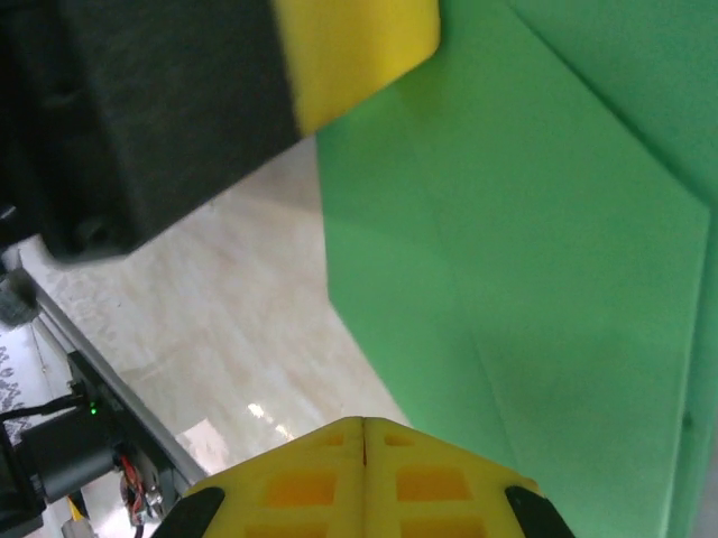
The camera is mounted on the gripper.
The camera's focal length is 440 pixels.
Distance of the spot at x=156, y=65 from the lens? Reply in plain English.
The spot at x=156, y=65 appears at a camera distance of 0.061 meters.

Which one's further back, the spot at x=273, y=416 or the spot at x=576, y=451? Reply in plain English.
Of the two, the spot at x=273, y=416 and the spot at x=576, y=451, the farther is the spot at x=273, y=416.

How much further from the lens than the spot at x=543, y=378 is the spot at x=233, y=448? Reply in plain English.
Subtracting the depth of the spot at x=543, y=378 from that of the spot at x=233, y=448 gives 0.132 meters.

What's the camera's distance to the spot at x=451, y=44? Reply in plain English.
The camera is separated from the spot at x=451, y=44 by 0.090 meters.

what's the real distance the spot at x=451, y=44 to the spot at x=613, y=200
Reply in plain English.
A string stretched from the spot at x=451, y=44 to the spot at x=613, y=200 would measure 0.045 meters.

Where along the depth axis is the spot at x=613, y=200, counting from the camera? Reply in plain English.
The estimated depth of the spot at x=613, y=200 from the camera is 0.078 meters.

